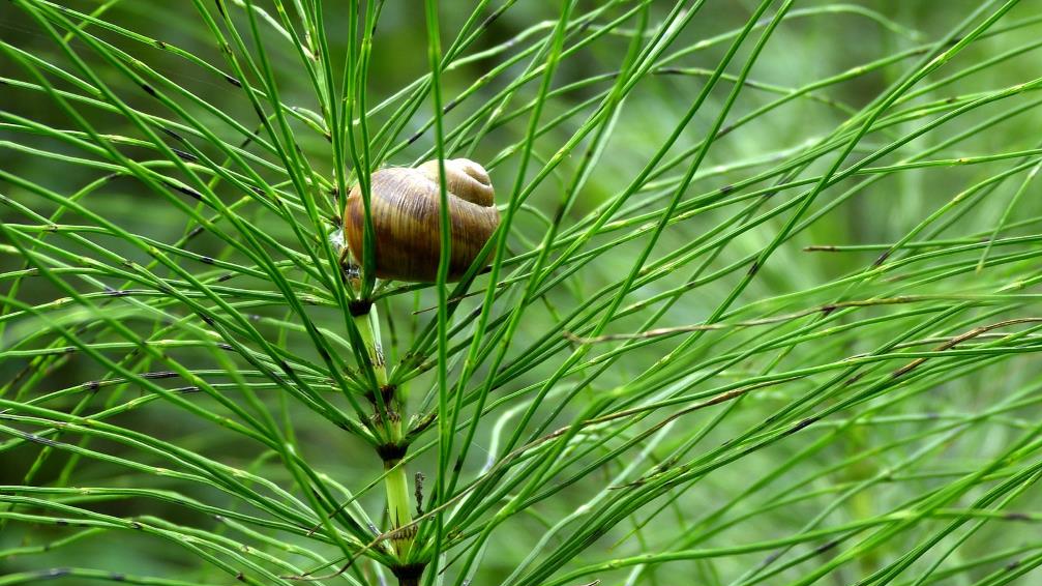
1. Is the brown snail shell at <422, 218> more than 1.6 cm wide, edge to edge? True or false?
True
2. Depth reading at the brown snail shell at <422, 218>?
39.2 cm
